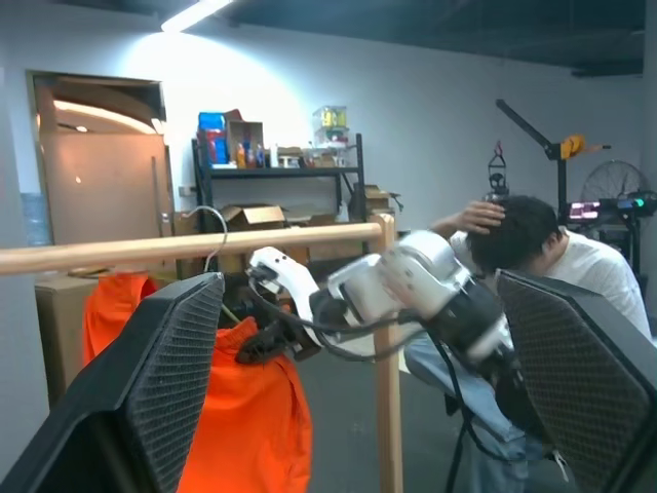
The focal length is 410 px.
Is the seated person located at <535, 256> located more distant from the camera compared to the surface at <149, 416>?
yes
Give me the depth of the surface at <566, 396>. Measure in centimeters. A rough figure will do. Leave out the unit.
8
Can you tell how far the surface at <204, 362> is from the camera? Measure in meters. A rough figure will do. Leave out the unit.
0.09
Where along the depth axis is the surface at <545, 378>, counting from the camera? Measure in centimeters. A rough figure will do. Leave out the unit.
8
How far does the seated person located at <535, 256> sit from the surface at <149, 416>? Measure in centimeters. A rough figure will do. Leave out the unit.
96
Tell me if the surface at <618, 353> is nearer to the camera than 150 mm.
yes
